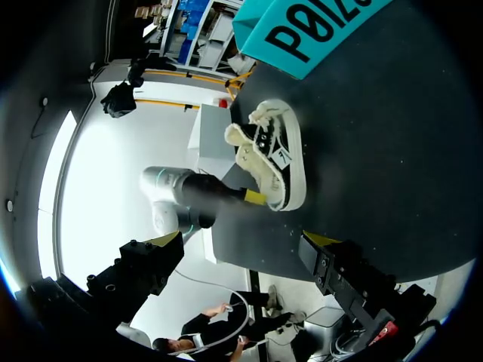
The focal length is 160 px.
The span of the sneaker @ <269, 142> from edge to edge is 12 centimeters.
